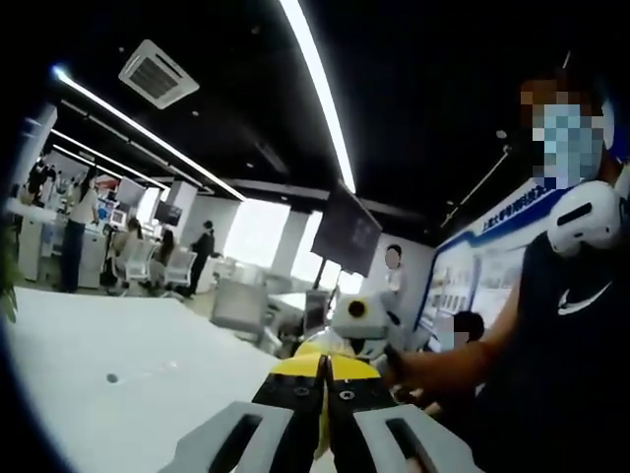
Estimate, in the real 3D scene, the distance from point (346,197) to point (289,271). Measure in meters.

4.28 m

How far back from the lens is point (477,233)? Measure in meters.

2.30 m

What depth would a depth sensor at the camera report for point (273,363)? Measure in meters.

0.81 m

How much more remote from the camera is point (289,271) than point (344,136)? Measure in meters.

3.21 m

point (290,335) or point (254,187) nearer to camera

point (290,335)

